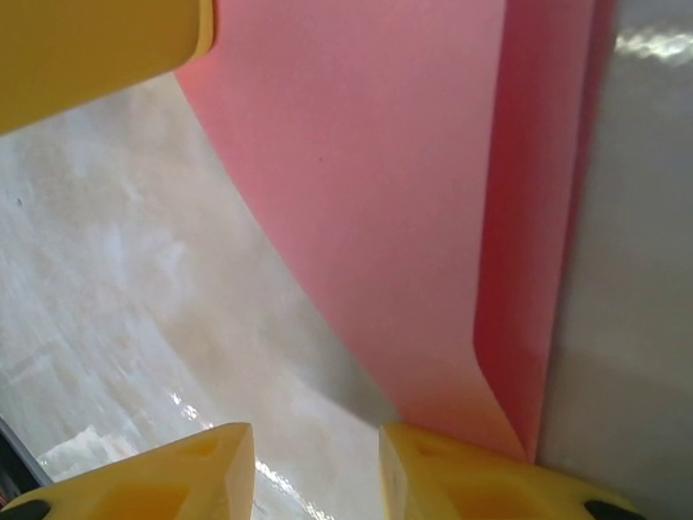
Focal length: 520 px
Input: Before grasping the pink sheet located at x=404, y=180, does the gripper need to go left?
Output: No.
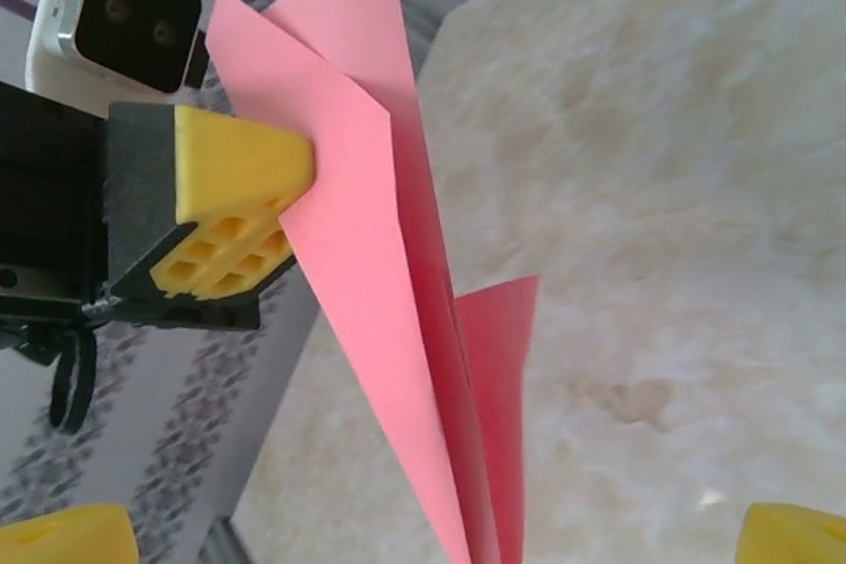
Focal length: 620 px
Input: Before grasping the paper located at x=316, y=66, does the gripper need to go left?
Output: Yes.
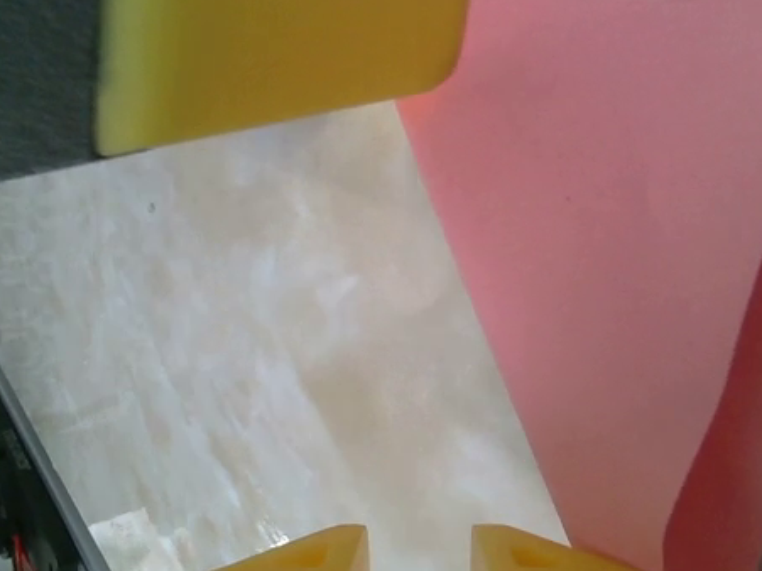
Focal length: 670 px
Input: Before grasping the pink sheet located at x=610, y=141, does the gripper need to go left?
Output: No.
